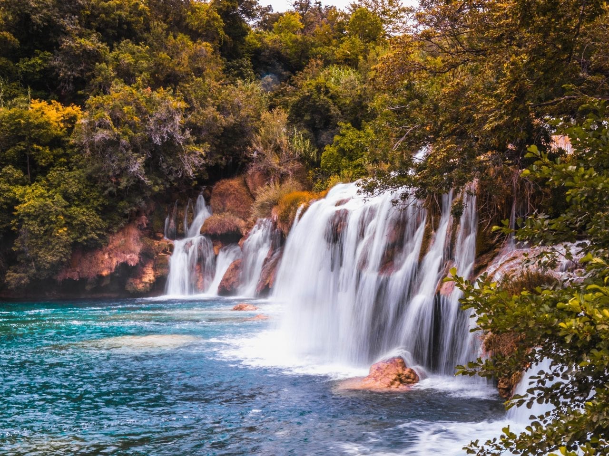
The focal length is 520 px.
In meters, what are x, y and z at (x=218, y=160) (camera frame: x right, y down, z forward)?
(-5.30, -4.16, 31.83)

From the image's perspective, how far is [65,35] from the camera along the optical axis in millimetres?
30934

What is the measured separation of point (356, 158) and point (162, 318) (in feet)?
43.0

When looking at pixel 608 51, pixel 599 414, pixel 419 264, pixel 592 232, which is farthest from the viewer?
pixel 419 264

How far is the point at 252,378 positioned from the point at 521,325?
8676 millimetres

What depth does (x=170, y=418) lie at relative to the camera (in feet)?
28.3

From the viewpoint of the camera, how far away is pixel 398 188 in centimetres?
1356

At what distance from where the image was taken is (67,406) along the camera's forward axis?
366 inches

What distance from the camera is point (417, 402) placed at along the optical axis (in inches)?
366

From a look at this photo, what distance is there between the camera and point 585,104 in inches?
157

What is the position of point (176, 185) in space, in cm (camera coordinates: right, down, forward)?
(-767, -255, 3107)

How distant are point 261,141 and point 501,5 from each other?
2212cm

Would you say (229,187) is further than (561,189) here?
Yes

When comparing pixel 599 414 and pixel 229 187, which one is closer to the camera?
pixel 599 414

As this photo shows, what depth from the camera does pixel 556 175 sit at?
3613mm

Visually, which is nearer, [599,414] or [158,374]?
[599,414]

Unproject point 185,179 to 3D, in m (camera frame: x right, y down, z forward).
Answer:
(-7.38, -3.03, 32.17)

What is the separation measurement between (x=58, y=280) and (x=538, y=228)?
27748 mm

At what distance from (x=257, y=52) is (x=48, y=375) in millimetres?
39209

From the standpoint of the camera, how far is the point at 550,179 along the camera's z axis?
3839mm

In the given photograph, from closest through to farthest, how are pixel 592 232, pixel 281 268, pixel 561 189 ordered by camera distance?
1. pixel 592 232
2. pixel 561 189
3. pixel 281 268

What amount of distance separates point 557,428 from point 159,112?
27.5m

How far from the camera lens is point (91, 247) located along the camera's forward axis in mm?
27366
